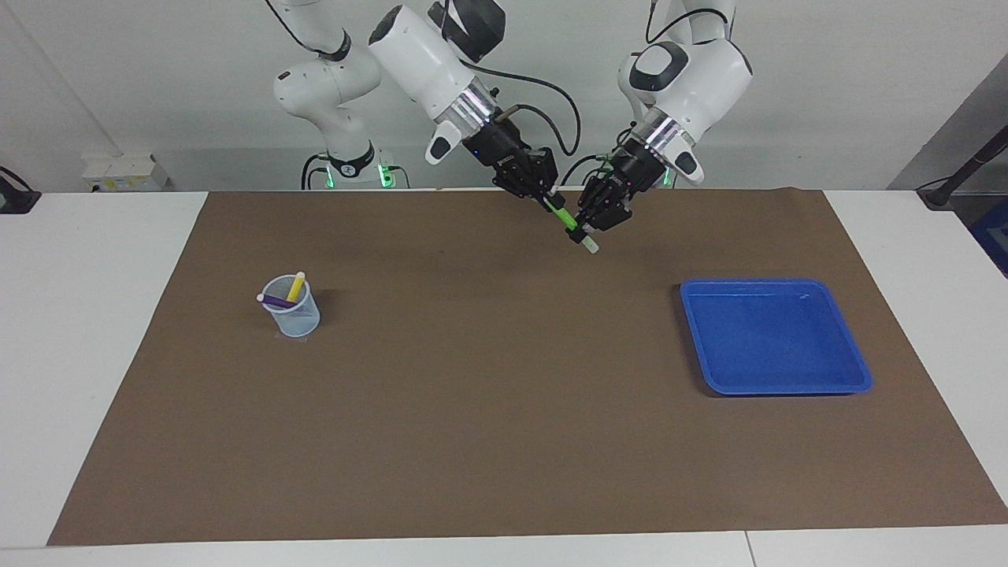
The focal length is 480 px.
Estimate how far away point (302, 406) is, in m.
0.903
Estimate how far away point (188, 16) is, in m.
1.468
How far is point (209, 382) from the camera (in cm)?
92.6
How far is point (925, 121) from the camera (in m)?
1.910
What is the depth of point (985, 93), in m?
2.091
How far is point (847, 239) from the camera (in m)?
1.174
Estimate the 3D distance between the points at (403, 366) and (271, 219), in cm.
53.1
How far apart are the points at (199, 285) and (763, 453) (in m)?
1.181
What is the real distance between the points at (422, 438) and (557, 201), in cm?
48.3
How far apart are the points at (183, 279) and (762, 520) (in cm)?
123.2
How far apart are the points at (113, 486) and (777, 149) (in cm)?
232.4
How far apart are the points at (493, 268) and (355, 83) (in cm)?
53.9
